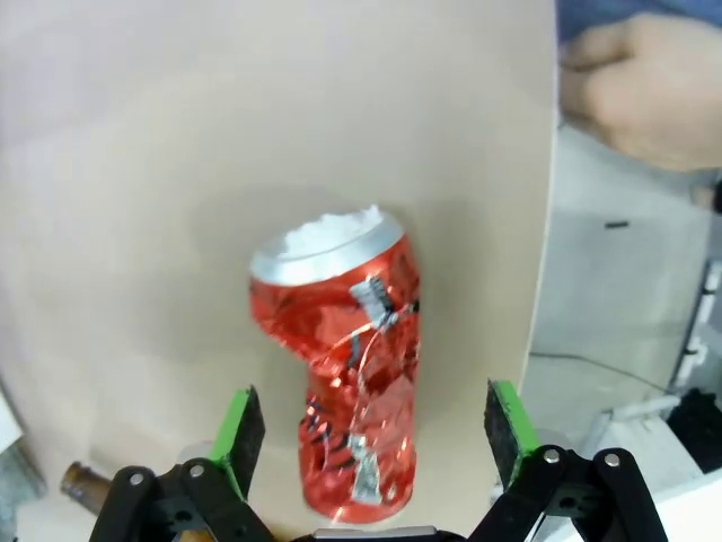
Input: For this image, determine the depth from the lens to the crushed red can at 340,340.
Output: 12.8 cm
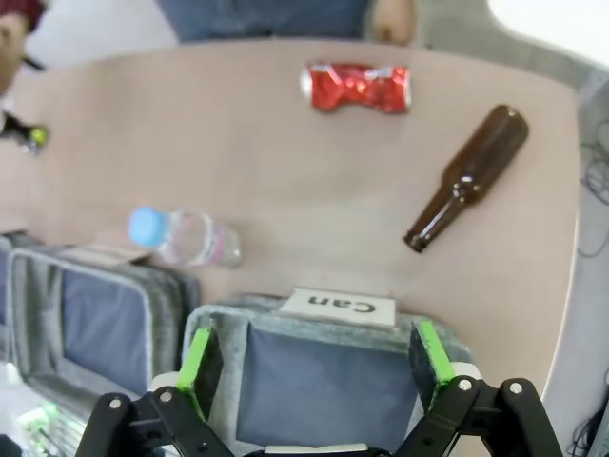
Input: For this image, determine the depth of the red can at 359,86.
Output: 36.7 cm
